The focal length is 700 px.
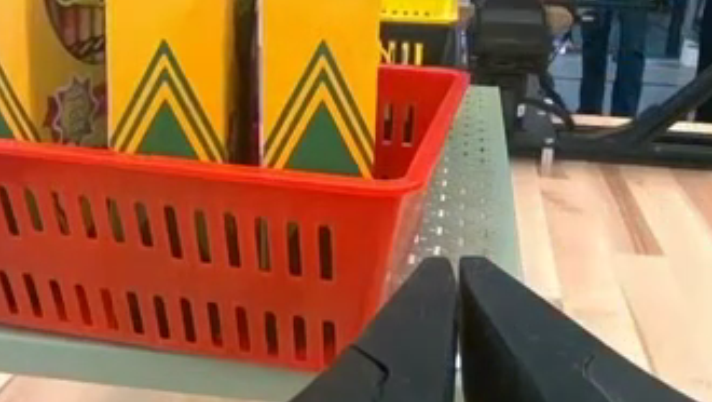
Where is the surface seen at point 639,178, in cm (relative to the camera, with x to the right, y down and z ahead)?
(29.3, -2.4, 70.3)

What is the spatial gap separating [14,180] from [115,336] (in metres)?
0.048

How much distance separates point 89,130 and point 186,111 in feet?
0.172

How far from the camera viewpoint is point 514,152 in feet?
2.472

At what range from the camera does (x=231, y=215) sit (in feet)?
0.509

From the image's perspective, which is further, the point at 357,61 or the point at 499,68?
the point at 499,68

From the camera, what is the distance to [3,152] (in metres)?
0.159

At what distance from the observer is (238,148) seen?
0.172m

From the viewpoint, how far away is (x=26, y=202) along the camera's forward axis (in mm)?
168

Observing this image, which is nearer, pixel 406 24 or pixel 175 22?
pixel 175 22

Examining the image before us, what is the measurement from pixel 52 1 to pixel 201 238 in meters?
0.072

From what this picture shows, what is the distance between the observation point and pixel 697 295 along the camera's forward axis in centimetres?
48.9

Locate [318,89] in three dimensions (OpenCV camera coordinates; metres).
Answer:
(-0.008, -0.025, 0.157)

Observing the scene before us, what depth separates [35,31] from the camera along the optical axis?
0.172 metres

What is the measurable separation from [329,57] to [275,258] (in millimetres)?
46

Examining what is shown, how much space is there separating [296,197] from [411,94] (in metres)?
0.102

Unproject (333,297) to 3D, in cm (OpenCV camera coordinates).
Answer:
(-0.5, 2.2, 16.2)

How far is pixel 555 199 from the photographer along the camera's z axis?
64.8cm

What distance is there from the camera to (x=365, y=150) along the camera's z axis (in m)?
0.162

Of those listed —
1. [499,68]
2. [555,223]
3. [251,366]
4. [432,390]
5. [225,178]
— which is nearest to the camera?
[432,390]

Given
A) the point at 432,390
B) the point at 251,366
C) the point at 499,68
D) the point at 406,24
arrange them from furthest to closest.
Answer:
the point at 499,68
the point at 406,24
the point at 251,366
the point at 432,390

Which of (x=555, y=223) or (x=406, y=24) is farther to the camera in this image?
(x=555, y=223)

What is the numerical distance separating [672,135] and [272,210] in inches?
29.38
